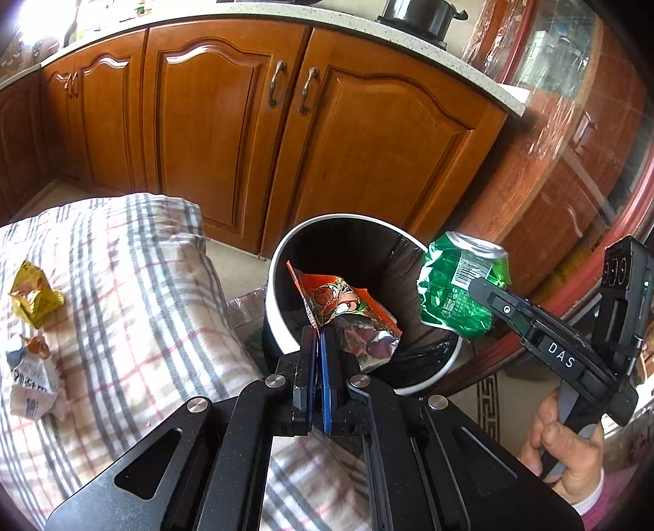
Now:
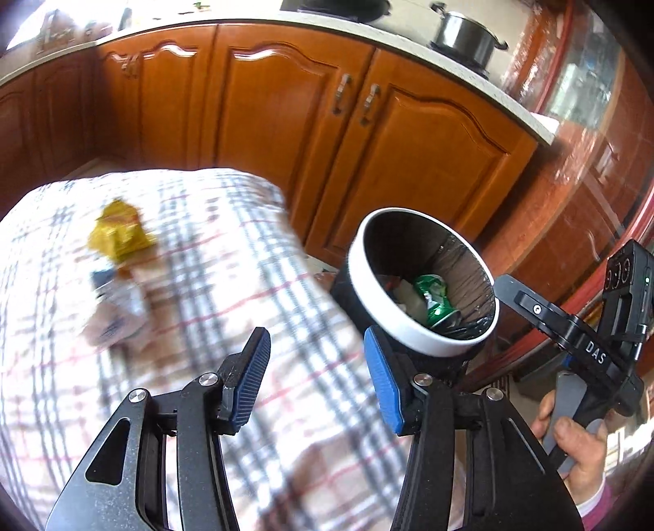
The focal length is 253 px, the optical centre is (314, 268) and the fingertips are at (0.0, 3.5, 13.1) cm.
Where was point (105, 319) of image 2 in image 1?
[21, 401]
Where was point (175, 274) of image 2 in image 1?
[81, 336]
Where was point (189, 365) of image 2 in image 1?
[101, 435]
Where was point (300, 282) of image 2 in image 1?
[193, 341]
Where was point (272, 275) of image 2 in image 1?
[165, 333]
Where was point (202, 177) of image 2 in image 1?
[110, 212]
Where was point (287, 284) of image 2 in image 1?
[180, 344]
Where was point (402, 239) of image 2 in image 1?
[345, 247]
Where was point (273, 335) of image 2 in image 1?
[169, 405]
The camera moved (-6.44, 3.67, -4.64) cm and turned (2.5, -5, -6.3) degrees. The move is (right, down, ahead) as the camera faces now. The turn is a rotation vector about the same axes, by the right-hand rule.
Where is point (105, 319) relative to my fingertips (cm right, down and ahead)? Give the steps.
Match in image 1: (21, 401)
Lens distortion: too large to triangulate
Depth by eye ≈ 11.1 cm
Right of the camera ≈ -12.6 cm
Down from the camera ≈ 3.1 cm
From the fingertips = (right, down, depth) − fingertips = (-12.6, 3.1, 11.1) − (0.0, 3.5, 13.1) = (-12.6, -0.4, -2.0) cm
If I closed now, would that point be between the fingertips? no
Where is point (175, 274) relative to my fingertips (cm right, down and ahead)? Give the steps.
Match in image 1: (81, 336)
Lens distortion: too large to triangulate
Depth by eye ≈ 19.6 cm
Right of the camera ≈ -12.1 cm
Down from the camera ≈ 0.5 cm
From the fingertips = (right, down, depth) − fingertips = (-12.1, 0.5, 19.6) − (0.0, 3.5, 13.1) = (-12.1, -3.0, 6.5) cm
If I closed now, would that point be between the fingertips? no
